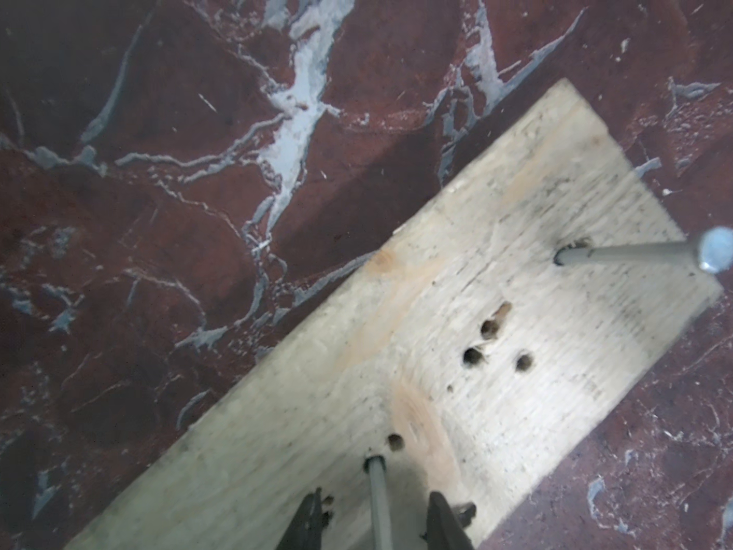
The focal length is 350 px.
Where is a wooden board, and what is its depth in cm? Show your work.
Position in the image: (369, 374)
Edge pixels: (291, 333), (485, 537)
Size in pixels = sqrt((485 - 291)^2 + (537 - 333)^2) = 282 px
Real size: about 7.8 cm
Depth = focal length * real size / size in pixels = 350 * 7.8 / 282 = 9.7 cm
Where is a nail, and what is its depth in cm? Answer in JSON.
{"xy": [711, 249], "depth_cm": 5.8}
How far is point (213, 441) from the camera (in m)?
0.094
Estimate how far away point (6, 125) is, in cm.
12.6
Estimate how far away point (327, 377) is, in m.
0.097
